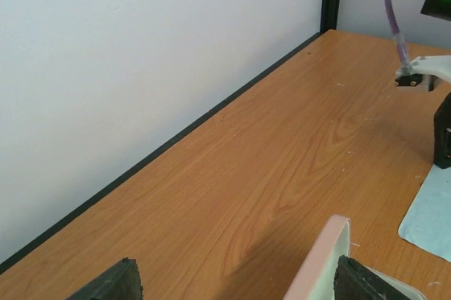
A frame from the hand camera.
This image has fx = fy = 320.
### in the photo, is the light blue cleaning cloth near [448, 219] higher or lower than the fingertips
Higher.

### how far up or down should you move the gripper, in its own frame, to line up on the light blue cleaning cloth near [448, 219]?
Down 12.0 cm.

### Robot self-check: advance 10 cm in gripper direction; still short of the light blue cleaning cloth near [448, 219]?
Yes.

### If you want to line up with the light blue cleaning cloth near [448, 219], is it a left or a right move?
right

